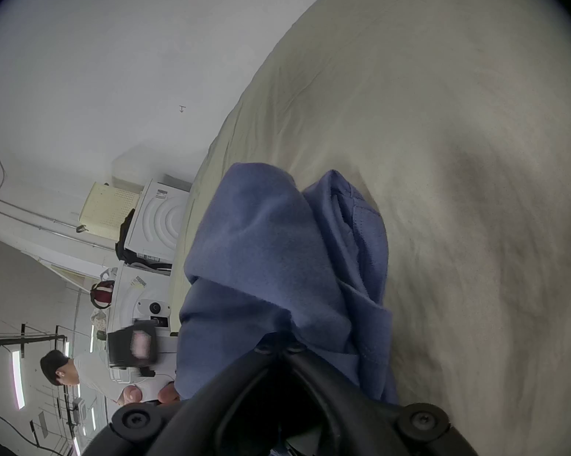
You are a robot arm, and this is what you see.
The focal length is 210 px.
the shirt at <270, 270> distance to camera	0.083 meters.
the point at <144, 131> camera distance	1.068 meters.
measured depth of the point at <374, 121>	0.110 meters.
depth separation the point at <448, 148> to the point at <310, 121>	0.104 meters.
farther from viewpoint the point at <273, 140> vs the point at <307, 305>	The point at <273, 140>.
the point at <293, 147> depth (from camera)	0.186 meters.
